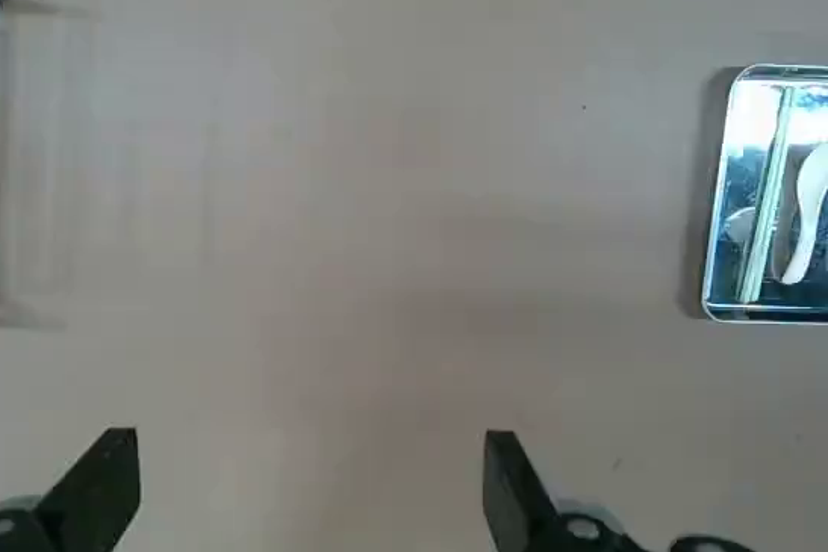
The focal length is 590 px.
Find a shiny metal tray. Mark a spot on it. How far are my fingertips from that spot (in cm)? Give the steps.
Where the fingertips would meet: pixel (315, 439), depth: about 15.6 cm
Shiny metal tray: pixel (775, 126), depth: about 59.6 cm
Ahead = object depth - fingertip depth = 59.6 - 15.6 = 44.0 cm
Right of the fingertips: about 44.9 cm
Down from the fingertips: about -17.7 cm
Total distance = sqrt(ahead^2 + right^2 + down^2) = sqrt(44.0^2 + 44.9^2 + (-17.7)^2) = 65.3 cm
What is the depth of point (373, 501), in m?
0.66
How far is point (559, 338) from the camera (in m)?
0.63
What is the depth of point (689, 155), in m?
0.60
